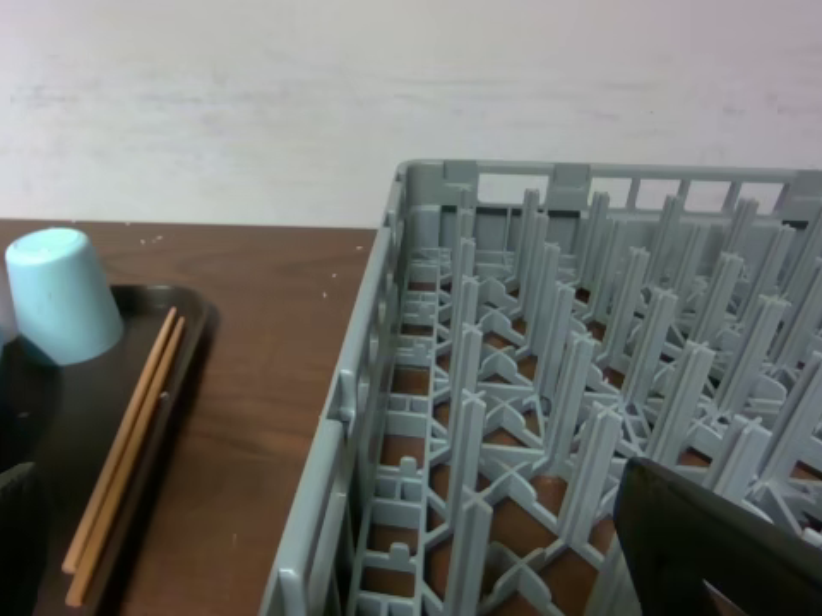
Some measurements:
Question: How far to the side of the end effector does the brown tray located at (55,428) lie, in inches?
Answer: The lateral move that lines the hand up with the brown tray located at (55,428) is 7.0 in to the left.

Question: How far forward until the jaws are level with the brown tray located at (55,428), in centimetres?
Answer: Ignoring sideways offset, the brown tray located at (55,428) is ahead of the fingertips along the gripper's axis by 21.5 cm.

